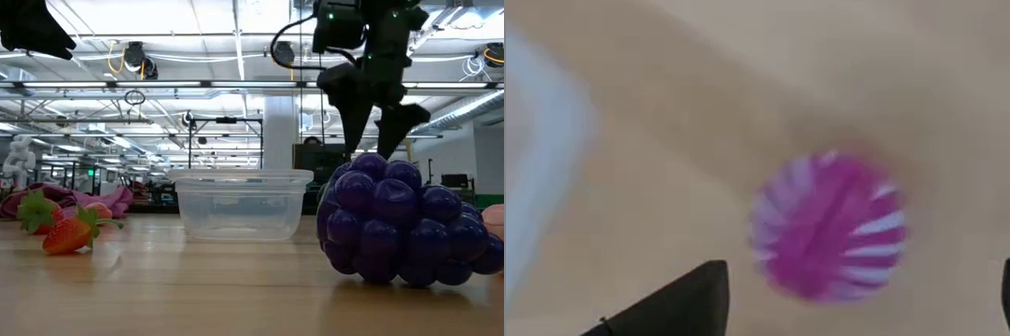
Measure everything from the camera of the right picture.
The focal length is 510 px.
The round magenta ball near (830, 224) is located 5.5 centimeters from the end effector's fingertips.
